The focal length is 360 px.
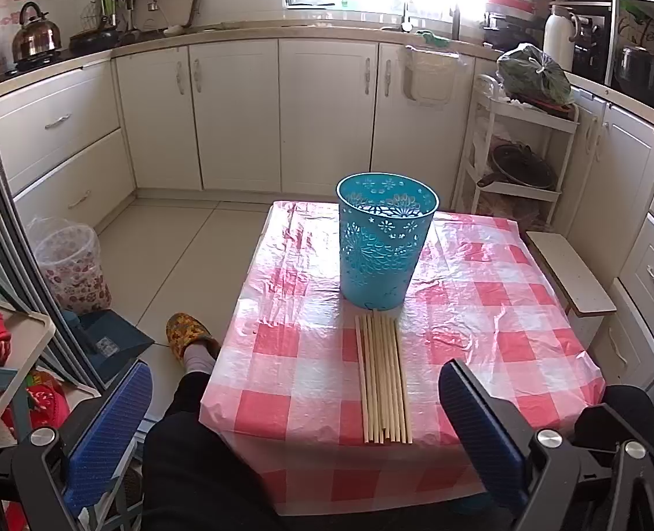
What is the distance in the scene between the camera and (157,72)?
120.8 centimetres

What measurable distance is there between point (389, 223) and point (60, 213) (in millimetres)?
1242

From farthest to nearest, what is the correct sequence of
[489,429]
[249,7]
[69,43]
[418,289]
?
[249,7] → [69,43] → [418,289] → [489,429]

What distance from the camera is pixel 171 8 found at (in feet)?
4.47

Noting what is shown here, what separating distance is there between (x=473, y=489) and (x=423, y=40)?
4.330ft

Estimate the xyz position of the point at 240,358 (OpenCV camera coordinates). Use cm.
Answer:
(-10.3, 11.3, 41.5)

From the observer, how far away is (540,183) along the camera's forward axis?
1.14 metres

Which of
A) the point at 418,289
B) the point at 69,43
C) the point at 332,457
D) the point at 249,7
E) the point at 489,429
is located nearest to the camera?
the point at 489,429

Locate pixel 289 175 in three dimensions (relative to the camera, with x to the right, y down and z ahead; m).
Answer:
(-0.157, -0.385, 1.491)

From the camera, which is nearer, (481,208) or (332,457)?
(332,457)

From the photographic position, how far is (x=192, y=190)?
5.157ft

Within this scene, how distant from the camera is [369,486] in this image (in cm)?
37.6

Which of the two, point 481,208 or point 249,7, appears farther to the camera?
point 249,7

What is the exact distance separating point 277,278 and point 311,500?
1.067 feet

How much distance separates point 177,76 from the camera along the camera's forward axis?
1225mm

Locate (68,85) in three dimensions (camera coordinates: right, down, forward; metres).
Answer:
(-0.944, -0.676, 0.941)

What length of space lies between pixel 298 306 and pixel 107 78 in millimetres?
1407

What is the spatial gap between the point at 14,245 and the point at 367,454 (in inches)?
24.09

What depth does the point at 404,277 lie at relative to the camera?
0.48m

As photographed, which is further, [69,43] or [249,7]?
[249,7]

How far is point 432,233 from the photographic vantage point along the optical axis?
0.68 metres

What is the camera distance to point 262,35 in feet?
3.69

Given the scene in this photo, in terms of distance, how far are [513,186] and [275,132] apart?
94.3 cm
